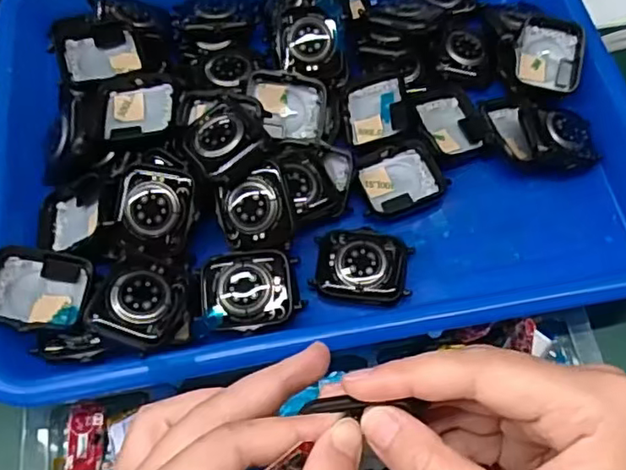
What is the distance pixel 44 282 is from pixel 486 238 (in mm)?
209

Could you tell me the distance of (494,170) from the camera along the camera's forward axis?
0.32m

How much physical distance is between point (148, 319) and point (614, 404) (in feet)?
0.59

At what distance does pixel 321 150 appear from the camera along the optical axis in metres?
0.30

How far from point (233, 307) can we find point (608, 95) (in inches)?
8.91

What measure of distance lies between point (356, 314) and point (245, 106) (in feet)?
0.37

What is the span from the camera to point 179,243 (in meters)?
0.28

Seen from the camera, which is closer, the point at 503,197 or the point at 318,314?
the point at 318,314

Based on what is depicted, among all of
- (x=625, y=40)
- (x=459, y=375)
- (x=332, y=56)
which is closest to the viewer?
(x=459, y=375)

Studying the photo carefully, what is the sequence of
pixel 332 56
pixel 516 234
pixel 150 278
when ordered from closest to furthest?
pixel 150 278 < pixel 516 234 < pixel 332 56

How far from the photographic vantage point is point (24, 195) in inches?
12.19

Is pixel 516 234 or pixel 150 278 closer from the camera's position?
pixel 150 278

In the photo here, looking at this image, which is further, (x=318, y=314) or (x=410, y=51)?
(x=410, y=51)

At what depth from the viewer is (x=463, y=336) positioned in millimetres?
270

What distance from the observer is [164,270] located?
0.27m

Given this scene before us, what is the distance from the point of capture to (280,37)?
33.3 centimetres

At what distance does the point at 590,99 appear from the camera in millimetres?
322

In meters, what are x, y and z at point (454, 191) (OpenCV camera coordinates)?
(0.074, -0.023, 0.311)

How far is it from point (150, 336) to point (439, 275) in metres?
0.14

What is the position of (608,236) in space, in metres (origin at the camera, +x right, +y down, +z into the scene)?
(0.150, 0.001, 0.299)

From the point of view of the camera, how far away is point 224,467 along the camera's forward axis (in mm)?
178

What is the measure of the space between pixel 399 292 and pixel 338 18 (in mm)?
158

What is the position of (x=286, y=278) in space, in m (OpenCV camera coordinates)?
(-0.012, 0.020, 0.273)
